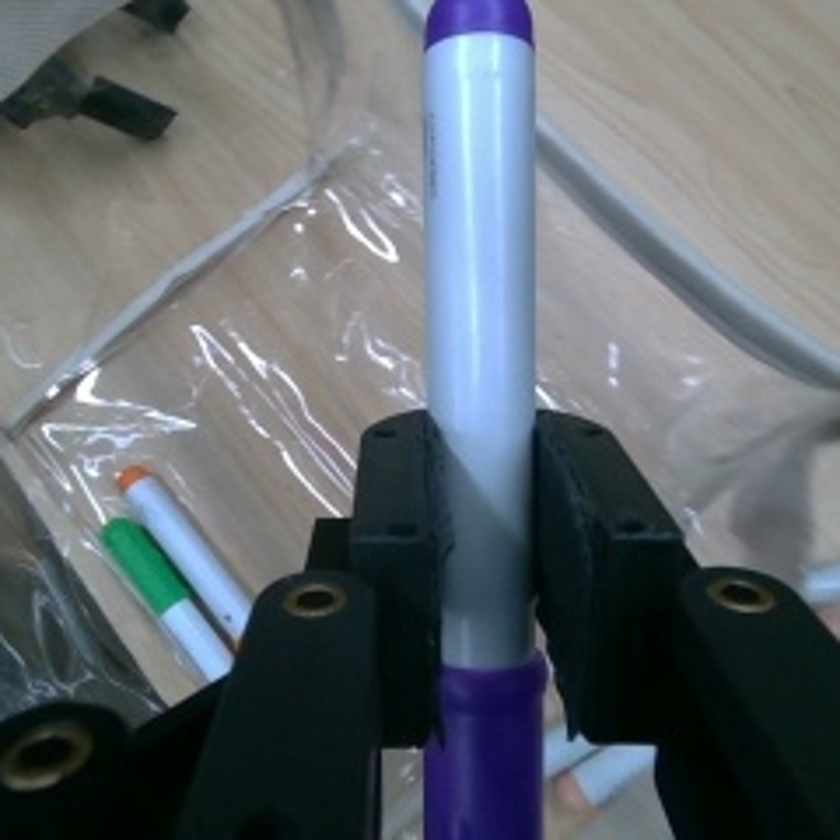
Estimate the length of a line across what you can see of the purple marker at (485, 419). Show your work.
Actual size ≈ 1.4 cm
Edges: (435, 419), (533, 419)
Apparent size = 533 − 435 = 98 px
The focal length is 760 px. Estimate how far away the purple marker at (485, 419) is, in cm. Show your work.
Distance from the camera = focal length × actual size / apparent size = 760 × 1.4 / 98 = 10.9 cm
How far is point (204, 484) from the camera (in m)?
0.334
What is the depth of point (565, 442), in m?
0.103
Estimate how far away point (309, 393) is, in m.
0.345
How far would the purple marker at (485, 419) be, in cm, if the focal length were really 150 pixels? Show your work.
Distance from the camera = focal length × actual size / apparent size = 150 × 1.4 / 98 = 2.1 cm
